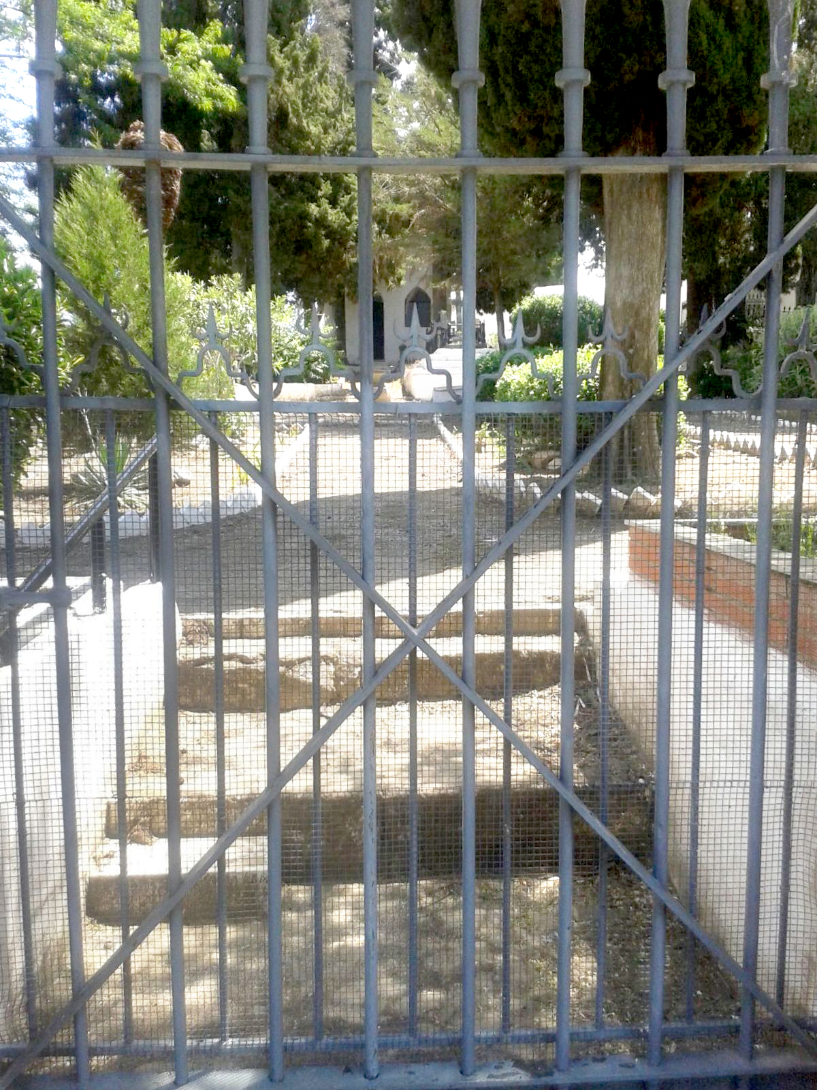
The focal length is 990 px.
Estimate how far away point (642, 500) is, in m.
5.172
